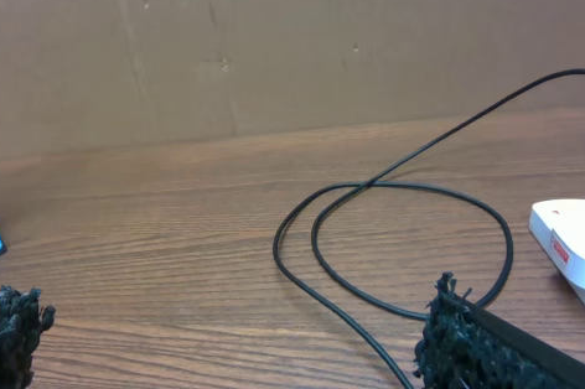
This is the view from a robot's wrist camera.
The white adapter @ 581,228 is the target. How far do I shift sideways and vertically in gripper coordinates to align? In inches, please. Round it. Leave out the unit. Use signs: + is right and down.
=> 9, 3
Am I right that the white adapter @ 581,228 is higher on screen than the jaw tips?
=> yes
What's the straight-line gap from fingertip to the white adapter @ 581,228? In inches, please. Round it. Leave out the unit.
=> 11
